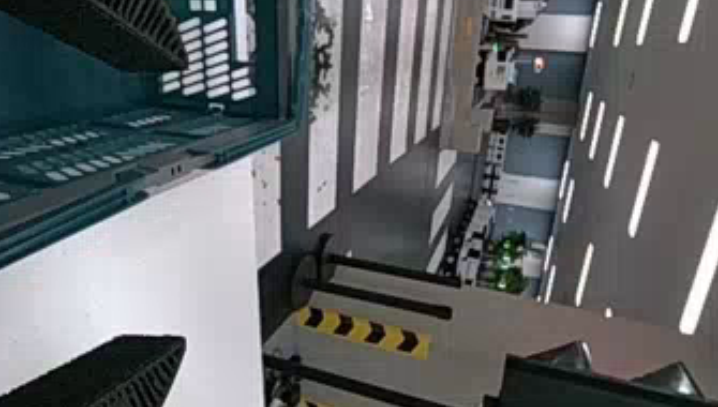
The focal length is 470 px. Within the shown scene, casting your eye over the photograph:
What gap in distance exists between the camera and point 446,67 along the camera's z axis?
622.7 cm

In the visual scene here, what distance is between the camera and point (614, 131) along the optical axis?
8.095 m

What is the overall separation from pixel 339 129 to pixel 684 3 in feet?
16.648

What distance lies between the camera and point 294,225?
100.31 inches

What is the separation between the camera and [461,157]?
976.3 cm

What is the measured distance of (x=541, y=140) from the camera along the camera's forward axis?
44.578 ft

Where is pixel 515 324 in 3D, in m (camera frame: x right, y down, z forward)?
(0.936, 0.726, 2.773)

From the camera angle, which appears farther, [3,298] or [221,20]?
[221,20]

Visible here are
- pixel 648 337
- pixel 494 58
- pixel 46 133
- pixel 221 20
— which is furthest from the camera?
pixel 494 58

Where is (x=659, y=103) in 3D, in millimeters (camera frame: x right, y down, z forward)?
(3762, -1252, 5776)

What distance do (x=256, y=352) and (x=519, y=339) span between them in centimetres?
225.9

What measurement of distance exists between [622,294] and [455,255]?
3.977 metres

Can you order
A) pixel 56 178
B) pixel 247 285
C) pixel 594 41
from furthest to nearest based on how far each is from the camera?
pixel 594 41 → pixel 247 285 → pixel 56 178

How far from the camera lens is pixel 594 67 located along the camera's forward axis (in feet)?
37.603

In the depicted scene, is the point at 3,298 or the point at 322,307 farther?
the point at 322,307

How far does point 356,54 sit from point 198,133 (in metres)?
2.802

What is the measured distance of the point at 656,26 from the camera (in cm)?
647.3

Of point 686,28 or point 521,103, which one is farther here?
point 521,103

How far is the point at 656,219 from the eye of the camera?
5144 millimetres

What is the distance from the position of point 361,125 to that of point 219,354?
2.800 m

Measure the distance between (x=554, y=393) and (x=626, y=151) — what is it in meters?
6.514

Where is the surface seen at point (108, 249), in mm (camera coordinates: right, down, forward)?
(-229, 42, 424)

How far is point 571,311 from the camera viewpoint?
2933mm
